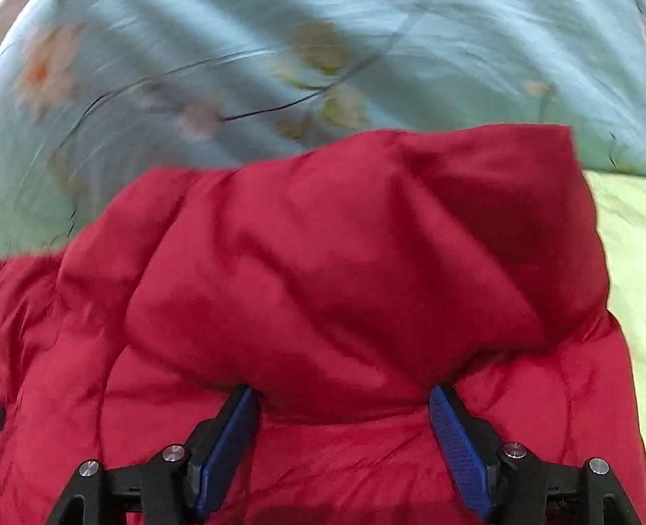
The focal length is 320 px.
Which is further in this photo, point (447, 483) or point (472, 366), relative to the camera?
point (472, 366)

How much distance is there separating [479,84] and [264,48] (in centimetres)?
14.2

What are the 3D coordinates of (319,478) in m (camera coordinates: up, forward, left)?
(-0.071, 0.087, 0.002)

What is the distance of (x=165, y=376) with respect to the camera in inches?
4.35

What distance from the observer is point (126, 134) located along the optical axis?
214 mm

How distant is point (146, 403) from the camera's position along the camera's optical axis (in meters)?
0.107

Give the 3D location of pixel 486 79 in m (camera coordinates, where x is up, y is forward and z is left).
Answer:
(0.127, 0.165, -0.104)

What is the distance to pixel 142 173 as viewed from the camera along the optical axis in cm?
24.1

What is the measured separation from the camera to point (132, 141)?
0.219m

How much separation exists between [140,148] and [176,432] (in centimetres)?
22.7

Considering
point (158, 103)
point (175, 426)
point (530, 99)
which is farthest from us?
point (158, 103)

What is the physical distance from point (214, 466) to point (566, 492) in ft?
0.294

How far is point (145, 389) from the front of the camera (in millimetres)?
109

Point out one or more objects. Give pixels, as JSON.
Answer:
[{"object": "red jacket", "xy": [324, 283]}]

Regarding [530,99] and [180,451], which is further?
[530,99]

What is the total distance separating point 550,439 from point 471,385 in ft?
0.123

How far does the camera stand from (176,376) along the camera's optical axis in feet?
0.361

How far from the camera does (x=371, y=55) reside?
0.559 feet
